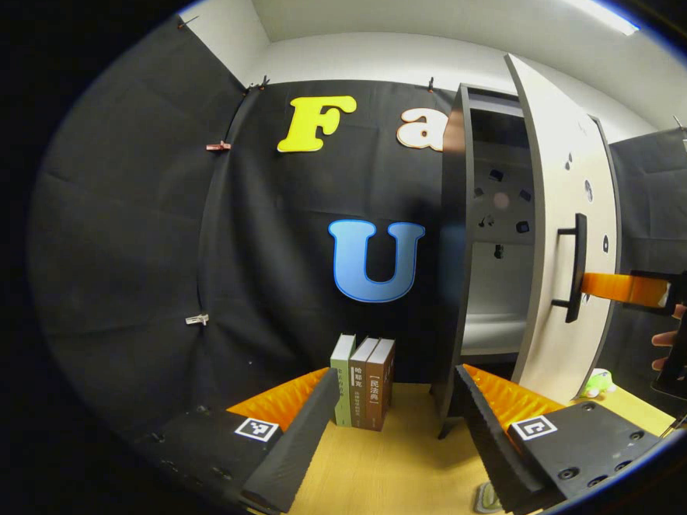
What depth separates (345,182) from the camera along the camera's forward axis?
0.866 meters

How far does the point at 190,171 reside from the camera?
0.670m

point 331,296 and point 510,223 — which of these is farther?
point 331,296

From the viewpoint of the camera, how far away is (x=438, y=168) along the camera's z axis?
82.5 centimetres

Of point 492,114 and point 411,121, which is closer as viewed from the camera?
point 492,114

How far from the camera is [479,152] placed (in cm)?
66.0

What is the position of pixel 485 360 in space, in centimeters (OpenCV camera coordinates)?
(27.5, 24.4, 40.3)

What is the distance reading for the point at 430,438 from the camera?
1.464 feet

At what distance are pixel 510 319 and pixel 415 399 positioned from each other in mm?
414

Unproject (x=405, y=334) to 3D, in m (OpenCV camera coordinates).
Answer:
(0.215, 0.320, 0.843)

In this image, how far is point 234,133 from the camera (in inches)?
32.34

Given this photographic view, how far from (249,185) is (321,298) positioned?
53.1cm

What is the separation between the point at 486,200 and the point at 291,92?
971mm

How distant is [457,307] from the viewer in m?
0.423

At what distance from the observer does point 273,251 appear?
0.843 metres

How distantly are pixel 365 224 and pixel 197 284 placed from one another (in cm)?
64.1

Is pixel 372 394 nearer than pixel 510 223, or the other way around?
pixel 372 394

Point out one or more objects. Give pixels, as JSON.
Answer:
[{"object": "cabinet door", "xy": [566, 242]}, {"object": "table", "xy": [395, 460]}]
